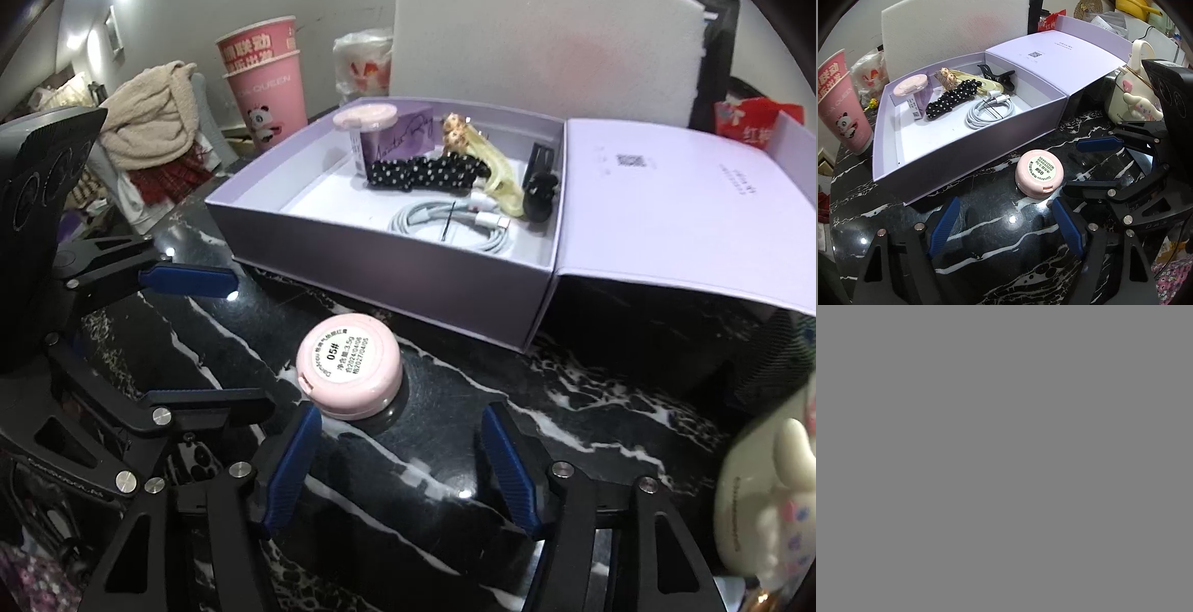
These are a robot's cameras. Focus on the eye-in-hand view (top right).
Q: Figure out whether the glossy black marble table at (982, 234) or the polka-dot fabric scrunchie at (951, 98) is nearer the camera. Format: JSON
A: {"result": "glossy black marble table"}
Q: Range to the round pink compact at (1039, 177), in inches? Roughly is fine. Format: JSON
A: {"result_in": 5}
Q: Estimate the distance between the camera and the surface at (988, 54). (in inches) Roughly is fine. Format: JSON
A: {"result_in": 9}
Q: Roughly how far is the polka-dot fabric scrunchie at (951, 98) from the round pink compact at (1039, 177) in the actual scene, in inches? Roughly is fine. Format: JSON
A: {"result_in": 7}
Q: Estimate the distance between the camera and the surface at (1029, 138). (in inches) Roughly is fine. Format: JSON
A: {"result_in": 7}
